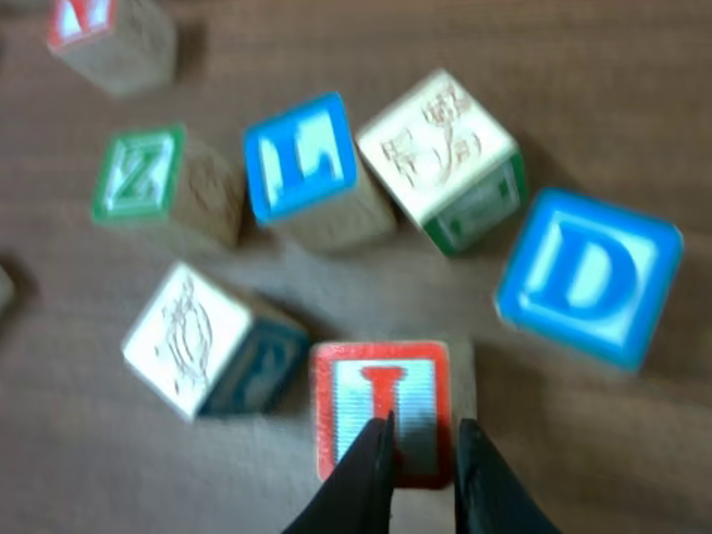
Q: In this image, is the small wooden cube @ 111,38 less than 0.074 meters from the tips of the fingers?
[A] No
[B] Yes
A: [A] No
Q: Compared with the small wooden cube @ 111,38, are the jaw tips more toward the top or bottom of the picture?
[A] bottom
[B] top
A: [A] bottom
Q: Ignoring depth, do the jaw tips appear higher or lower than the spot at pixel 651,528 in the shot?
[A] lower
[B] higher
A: [B] higher
